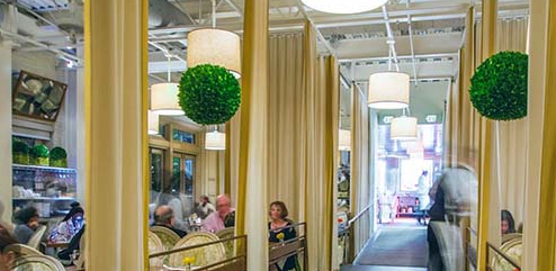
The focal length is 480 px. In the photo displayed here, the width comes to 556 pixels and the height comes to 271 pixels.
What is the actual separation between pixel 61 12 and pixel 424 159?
455 inches

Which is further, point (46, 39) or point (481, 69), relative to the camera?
point (46, 39)

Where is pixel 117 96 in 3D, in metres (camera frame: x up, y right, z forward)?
(0.20, -0.84, 2.65)

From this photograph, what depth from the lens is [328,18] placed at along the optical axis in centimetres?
691

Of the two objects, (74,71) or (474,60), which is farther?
(74,71)

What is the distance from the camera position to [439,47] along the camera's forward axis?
8577 millimetres

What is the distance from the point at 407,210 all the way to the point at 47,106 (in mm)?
13711

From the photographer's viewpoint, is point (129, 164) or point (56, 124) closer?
point (129, 164)

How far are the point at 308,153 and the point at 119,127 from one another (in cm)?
433

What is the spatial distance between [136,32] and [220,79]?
1336 mm

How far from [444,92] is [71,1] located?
10378 mm

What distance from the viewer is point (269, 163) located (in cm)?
718

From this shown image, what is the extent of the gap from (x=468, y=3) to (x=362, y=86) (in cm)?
630

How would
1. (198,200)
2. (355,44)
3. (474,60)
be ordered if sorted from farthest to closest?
(198,200)
(355,44)
(474,60)

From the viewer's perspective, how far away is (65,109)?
9.34 m

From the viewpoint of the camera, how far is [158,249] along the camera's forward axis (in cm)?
438

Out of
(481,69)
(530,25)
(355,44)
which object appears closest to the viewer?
(530,25)

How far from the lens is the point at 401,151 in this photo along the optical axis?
16809 millimetres

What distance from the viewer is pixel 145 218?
274cm

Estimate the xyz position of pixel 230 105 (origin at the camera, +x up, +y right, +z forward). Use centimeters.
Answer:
(24, -40, 420)

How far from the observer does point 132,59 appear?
2.79 metres

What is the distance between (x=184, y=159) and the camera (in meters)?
12.7

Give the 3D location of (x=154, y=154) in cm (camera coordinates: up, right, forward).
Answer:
(-49, -284, 1143)
